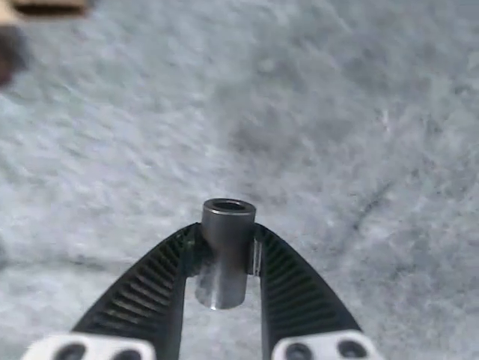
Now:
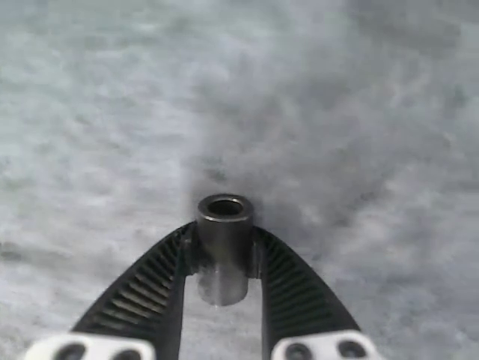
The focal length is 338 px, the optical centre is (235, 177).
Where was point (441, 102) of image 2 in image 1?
[428, 125]
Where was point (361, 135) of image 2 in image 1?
[365, 153]
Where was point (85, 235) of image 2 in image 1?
[147, 242]
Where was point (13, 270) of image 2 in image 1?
[88, 274]
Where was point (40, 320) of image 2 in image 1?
hidden
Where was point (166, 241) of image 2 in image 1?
on the gripper
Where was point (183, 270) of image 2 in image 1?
on the gripper
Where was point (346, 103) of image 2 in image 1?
[351, 130]
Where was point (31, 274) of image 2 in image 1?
[103, 277]
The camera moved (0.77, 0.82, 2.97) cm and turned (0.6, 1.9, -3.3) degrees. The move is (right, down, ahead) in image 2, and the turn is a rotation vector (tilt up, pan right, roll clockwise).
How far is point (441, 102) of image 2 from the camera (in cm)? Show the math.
Same point in image 1: (428, 125)
Lens distortion: small
Corrected for the turn = (428, 125) rotated by (-0.6, -1.9, 3.3) degrees = (416, 140)
Parallax in y = 140 - 102 = 38 px
Pixels from centre = 140 - 177 = -37 px
Depth = (focal length * move down - pixels from centre * move ahead) / parallax = (338 * 0.82 - (-37) * 2.97) / 38 = (277.16 - (-109.89)) / 38 = 387.05 / 38 = 10.2 cm
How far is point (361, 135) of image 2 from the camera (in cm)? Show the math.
Same point in image 1: (365, 153)
Lens distortion: small
Corrected for the turn = (365, 153) rotated by (-0.6, -1.9, 3.3) degrees = (353, 164)
Parallax in y = 164 - 135 = 29 px
Pixels from centre = 164 - 177 = -13 px
Depth = (focal length * move down - pixels from centre * move ahead) / parallax = (338 * 0.82 - (-13) * 2.97) / 29 = (277.16 - (-38.61)) / 29 = 315.77 / 29 = 10.9 cm
